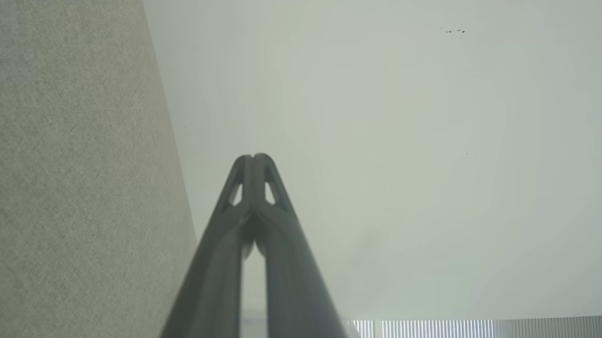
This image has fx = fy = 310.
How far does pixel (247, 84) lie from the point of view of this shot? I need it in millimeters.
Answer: approximately 614 mm
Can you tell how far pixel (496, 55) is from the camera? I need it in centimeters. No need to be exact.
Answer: approximately 60 cm
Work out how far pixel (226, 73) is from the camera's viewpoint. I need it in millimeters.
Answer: approximately 595 mm
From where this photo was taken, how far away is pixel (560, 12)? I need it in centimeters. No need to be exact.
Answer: approximately 55 cm
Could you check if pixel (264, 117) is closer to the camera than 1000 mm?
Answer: yes
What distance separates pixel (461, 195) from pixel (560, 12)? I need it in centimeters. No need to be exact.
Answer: approximately 46 cm
